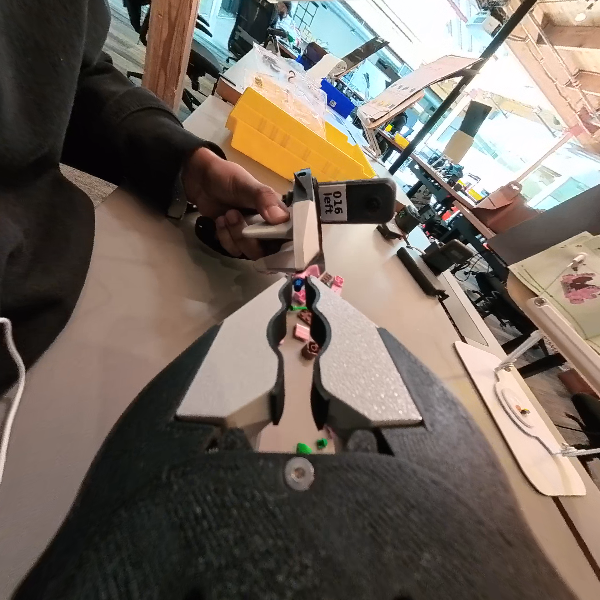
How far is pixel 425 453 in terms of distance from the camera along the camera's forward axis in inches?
2.24

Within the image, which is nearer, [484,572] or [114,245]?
[484,572]

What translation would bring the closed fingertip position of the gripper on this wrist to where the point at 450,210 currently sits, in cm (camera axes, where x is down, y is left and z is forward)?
(-119.0, -203.2, 324.6)

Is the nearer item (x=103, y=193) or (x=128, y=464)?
(x=128, y=464)

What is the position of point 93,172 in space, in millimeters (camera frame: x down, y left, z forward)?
(-141, 227, 278)

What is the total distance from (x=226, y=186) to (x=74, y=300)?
152mm

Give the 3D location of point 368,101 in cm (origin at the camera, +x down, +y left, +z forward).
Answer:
(-99.1, -34.2, 125.6)

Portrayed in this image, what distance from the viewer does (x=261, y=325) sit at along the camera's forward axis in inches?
3.71

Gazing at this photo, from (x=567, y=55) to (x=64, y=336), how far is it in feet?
27.053

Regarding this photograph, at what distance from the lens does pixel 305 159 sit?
49.3 cm

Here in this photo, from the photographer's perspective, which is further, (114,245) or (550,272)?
(550,272)

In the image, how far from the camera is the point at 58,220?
18.8cm

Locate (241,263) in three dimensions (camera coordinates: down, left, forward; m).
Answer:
(-0.042, 0.068, 0.291)

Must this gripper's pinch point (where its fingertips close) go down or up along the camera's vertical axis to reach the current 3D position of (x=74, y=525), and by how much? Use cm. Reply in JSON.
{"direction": "down", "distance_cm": 5.6}

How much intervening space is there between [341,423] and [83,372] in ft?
0.544

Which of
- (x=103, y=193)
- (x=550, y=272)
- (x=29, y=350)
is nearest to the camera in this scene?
(x=29, y=350)

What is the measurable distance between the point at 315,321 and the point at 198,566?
7.6cm

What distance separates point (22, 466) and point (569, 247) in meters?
0.588

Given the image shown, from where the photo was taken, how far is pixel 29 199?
17.6 centimetres

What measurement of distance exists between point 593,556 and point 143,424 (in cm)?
52.0

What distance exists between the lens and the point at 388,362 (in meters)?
0.080

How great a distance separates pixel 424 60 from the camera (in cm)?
468.4

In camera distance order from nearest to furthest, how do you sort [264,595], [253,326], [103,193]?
[264,595] → [253,326] → [103,193]

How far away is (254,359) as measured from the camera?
3.17 inches

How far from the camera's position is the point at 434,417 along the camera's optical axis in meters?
0.064

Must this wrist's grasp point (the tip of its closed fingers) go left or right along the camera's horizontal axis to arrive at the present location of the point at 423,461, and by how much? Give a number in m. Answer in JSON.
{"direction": "right", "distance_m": 0.027}

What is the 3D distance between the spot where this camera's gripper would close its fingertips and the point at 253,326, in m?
0.065
